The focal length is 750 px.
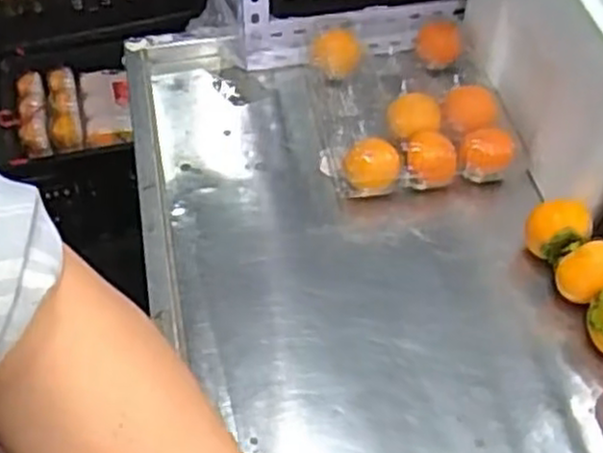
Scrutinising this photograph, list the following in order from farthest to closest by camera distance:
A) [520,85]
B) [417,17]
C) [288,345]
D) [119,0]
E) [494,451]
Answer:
[119,0]
[417,17]
[520,85]
[288,345]
[494,451]

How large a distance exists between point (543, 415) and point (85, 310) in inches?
14.70

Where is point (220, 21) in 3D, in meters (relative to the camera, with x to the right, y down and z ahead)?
(-0.085, -0.215, 0.809)

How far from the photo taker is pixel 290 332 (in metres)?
0.591

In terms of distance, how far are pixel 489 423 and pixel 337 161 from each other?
281 mm

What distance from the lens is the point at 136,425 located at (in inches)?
12.28

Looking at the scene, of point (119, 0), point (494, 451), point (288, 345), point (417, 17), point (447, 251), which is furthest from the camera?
point (119, 0)

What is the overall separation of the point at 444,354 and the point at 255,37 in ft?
1.299

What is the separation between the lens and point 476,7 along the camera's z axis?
79.8 centimetres

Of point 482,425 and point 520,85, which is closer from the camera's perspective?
point 482,425

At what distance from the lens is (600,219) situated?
2.035ft

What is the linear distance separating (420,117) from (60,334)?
18.26 inches

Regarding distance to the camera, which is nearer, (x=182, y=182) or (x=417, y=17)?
(x=182, y=182)

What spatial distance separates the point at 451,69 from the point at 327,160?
18.6cm

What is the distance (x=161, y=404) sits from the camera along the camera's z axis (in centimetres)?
32.3

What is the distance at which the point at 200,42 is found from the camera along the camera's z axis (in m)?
0.809

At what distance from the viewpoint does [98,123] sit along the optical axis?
1380mm

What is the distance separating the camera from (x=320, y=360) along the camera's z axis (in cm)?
57.6

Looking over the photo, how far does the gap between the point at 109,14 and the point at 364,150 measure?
95.9 cm

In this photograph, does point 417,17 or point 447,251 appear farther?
point 417,17

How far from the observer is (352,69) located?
0.766 m

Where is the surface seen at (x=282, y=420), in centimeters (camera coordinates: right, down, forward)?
(-1.4, 14.2, 54.0)

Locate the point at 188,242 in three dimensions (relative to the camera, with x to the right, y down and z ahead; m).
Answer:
(-0.099, 0.015, 0.655)
